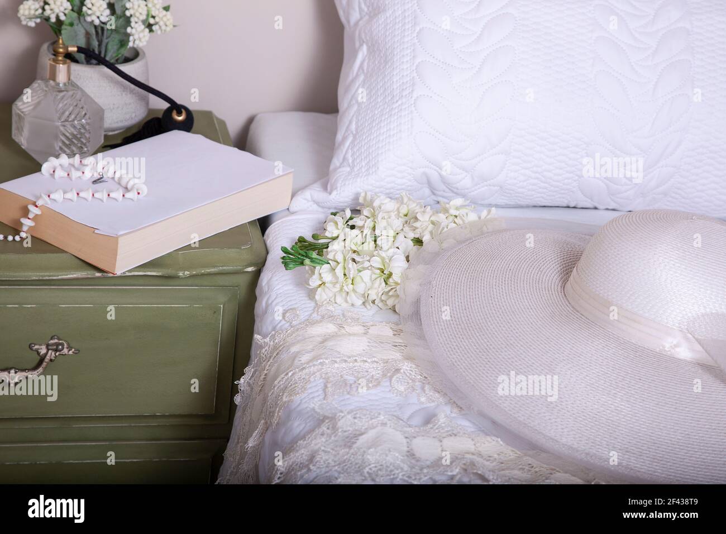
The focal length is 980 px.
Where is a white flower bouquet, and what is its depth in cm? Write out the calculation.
Location: (371, 248)
Edge pixels: (288, 270), (493, 208)
Apparent size = sqrt((493 - 288)^2 + (270 - 208)^2) = 214 px
Physical size: about 25.0 cm
Depth = focal length * physical size / apparent size = 980 * 25.0 / 214 = 114.5 cm
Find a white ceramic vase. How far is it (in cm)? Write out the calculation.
Location: (109, 87)
Edge pixels: (40, 52), (147, 106)
Apparent size = sqrt((147 - 40)^2 + (106 - 52)^2) = 120 px
Physical size: about 17.2 cm
Depth = focal length * physical size / apparent size = 980 * 17.2 / 120 = 140.5 cm
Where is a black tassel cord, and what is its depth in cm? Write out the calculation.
Location: (152, 122)
Edge pixels: (77, 46), (189, 130)
Apparent size = sqrt((189 - 77)^2 + (130 - 46)^2) = 140 px
Physical size: about 20.0 cm
Depth = focal length * physical size / apparent size = 980 * 20.0 / 140 = 140.0 cm
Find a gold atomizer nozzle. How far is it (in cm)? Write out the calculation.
Location: (60, 62)
Edge pixels: (57, 81), (62, 38)
Apparent size = sqrt((62 - 57)^2 + (81 - 38)^2) = 43 px
Physical size: about 5.7 cm
Depth = focal length * physical size / apparent size = 980 * 5.7 / 43 = 129.9 cm
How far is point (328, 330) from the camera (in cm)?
108.9
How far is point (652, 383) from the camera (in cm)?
96.3
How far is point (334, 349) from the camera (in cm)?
105.2
